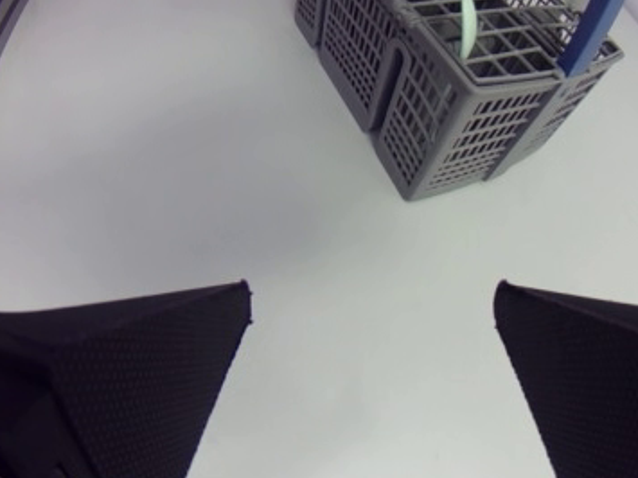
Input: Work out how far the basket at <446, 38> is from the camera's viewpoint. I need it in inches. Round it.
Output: roughly 7 in
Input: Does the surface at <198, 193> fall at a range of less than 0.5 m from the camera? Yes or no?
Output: yes
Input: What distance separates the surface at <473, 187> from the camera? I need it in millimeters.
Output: roughly 282 mm
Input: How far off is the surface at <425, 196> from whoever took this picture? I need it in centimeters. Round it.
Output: roughly 27 cm
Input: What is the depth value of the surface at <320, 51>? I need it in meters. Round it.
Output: roughly 0.31 m
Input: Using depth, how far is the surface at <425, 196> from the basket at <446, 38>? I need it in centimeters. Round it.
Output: roughly 12 cm
